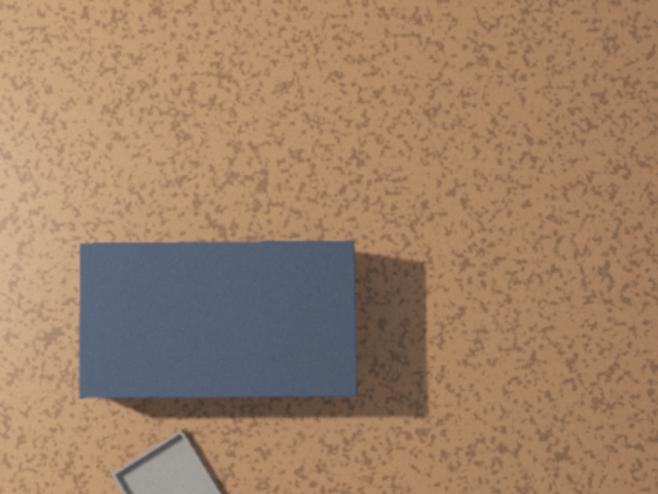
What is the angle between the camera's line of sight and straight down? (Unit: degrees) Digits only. 7
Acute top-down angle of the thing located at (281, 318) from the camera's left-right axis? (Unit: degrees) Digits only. 1
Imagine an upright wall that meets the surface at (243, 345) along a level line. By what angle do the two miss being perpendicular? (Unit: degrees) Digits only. 0
